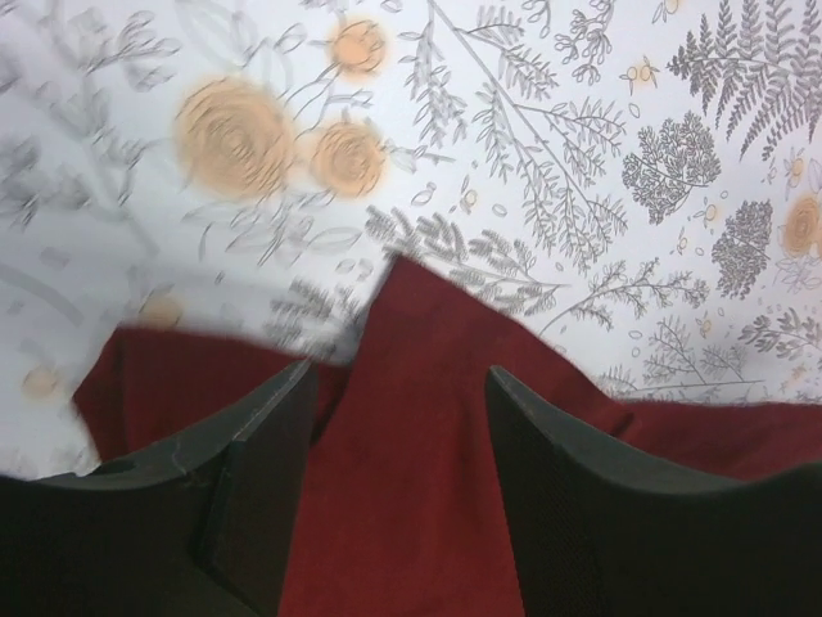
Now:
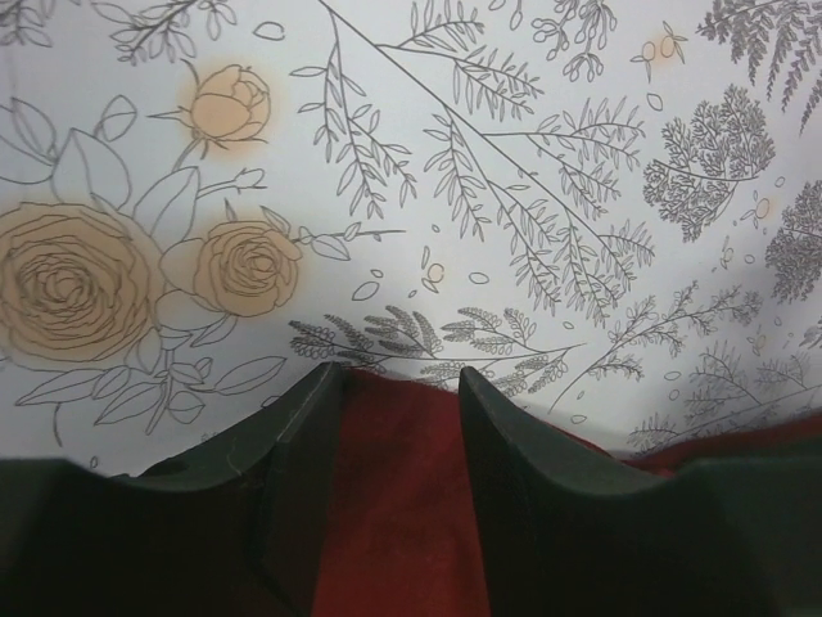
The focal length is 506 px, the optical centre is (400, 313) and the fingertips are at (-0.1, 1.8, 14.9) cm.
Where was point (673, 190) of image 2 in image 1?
[644, 180]
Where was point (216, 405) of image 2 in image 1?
[308, 256]
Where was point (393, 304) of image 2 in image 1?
[439, 212]
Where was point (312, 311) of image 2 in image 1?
[385, 202]
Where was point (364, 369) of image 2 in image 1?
[411, 259]
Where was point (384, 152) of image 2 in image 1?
[449, 101]
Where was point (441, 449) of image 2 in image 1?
[457, 334]
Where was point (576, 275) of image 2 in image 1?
[568, 227]
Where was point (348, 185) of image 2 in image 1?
[422, 118]
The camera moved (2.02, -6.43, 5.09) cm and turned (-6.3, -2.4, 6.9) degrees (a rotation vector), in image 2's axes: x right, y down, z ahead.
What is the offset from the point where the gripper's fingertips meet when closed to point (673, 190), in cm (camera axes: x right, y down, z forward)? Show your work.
Match in image 1: (644, 180)
Lens distortion: small
Corrected for the turn = (644, 180) rotated by (6.3, 2.4, -6.9) degrees = (659, 83)
Parallax in y = 83 - 190 = -107 px
Pixels from centre = 83 - 313 = -230 px
Depth = (focal length * move down - pixels from centre * move ahead) / parallax = (506 * (-6.43) - (-230) * 5.09) / (-107) = (-3253.58 - (-1170.7)) / (-107) = -2082.88 / (-107) = 19.5 cm
Right of the camera = (x - centre x) * depth / focal length = (673 - 400) * 19.5 / 506 = 10.5 cm
Down from the camera = (y - centre y) * depth / focal length = (190 - 313) * 19.5 / 506 = -4.7 cm
Offset = (right, down, depth) - fingertips = (10.5, -4.7, 19.5) - (-0.1, 1.8, 14.9) = (10.6, -6.5, 4.6) cm
Would closing now pinch that exact spot? no
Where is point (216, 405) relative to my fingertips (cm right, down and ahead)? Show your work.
Match in image 1: (308, 256)
Lens distortion: small
Corrected for the turn = (308, 256) rotated by (6.3, 2.4, -6.9) degrees = (319, 210)
Parallax in y = 210 - 405 = -195 px
Pixels from centre = 210 - 313 = -103 px
Depth = (focal length * move down - pixels from centre * move ahead) / parallax = (506 * (-6.43) - (-103) * 5.09) / (-195) = (-3253.58 - (-524.27)) / (-195) = -2729.31 / (-195) = 14.0 cm
Right of the camera = (x - centre x) * depth / focal length = (216 - 400) * 14.0 / 506 = -5.1 cm
Down from the camera = (y - centre y) * depth / focal length = (405 - 313) * 14.0 / 506 = 2.5 cm
Offset = (right, down, depth) - fingertips = (-5.1, 2.5, 14.0) - (-0.1, 1.8, 14.9) = (-5.0, 0.7, -0.9) cm
Would closing now pinch that exact spot? maybe
